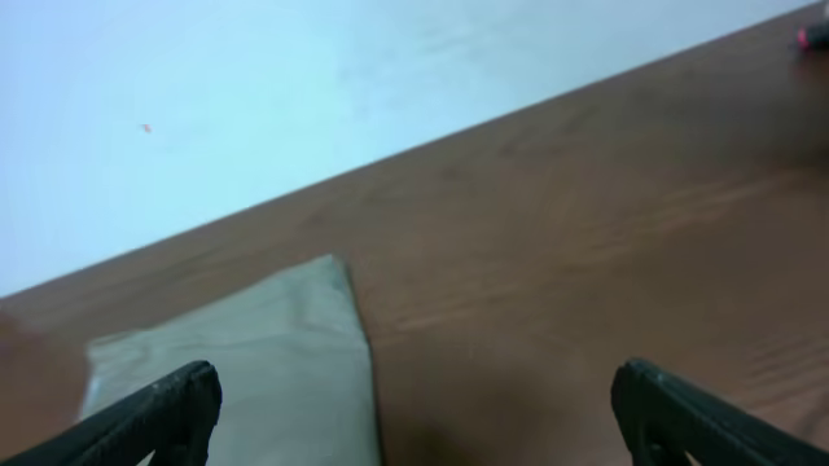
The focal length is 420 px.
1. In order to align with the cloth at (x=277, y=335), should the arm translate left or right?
left
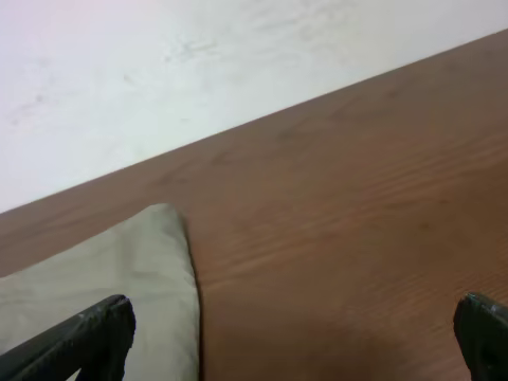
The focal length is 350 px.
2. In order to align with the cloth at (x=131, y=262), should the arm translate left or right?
left
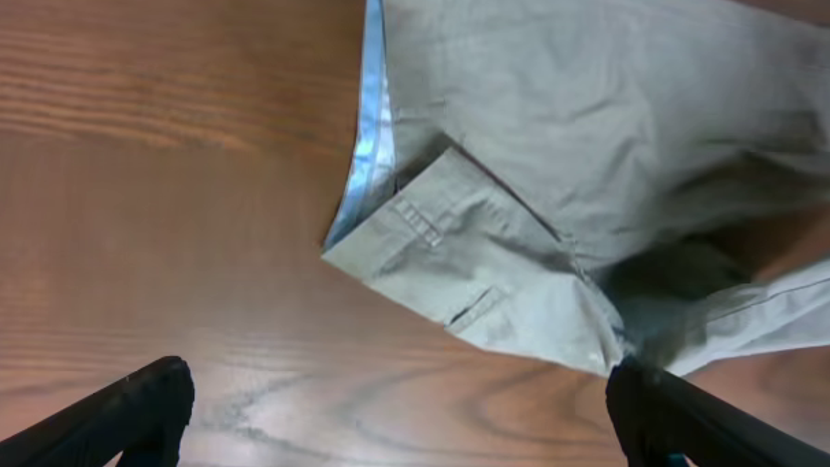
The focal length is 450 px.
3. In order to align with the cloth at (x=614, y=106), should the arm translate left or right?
right
